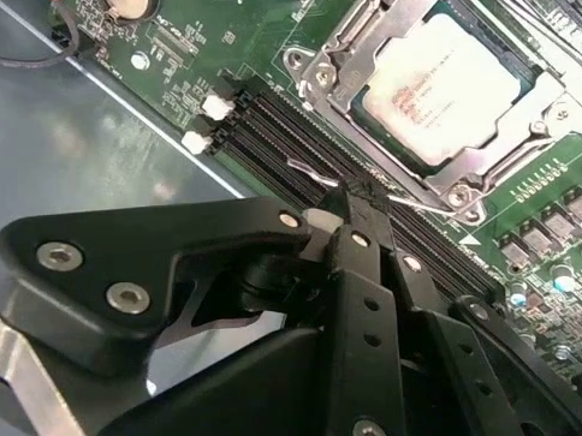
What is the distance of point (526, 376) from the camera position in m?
0.096

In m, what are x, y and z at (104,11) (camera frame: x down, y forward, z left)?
(-0.083, 0.198, 0.075)

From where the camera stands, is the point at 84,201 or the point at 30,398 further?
the point at 84,201

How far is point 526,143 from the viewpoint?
16.2 centimetres

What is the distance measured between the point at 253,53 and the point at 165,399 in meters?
0.151

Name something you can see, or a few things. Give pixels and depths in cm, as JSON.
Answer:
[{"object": "thin locking lever", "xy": [410, 202], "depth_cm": 19.7}, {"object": "cpu cover", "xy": [350, 53], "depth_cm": 16.8}]

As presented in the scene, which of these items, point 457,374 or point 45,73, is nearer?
point 457,374

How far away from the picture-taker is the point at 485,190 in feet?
0.584

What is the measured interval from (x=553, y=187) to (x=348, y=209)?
9.1 cm

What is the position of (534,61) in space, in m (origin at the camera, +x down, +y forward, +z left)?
(-0.051, 0.150, -0.079)

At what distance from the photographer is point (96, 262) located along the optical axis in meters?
0.075

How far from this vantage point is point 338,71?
17.3 cm

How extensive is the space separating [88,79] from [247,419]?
187mm

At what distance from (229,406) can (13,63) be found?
174 millimetres

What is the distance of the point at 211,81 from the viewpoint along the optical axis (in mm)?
200

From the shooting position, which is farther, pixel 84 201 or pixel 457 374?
pixel 84 201

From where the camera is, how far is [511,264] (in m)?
0.197

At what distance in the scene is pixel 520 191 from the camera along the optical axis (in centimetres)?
17.8
